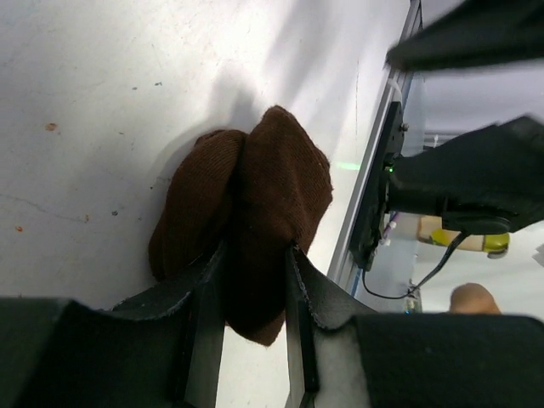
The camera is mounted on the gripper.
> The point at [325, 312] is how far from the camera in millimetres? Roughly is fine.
72 millimetres
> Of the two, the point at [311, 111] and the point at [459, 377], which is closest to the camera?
the point at [459, 377]
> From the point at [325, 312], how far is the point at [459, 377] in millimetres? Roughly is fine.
43 millimetres
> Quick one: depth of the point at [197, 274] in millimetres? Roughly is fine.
98 millimetres
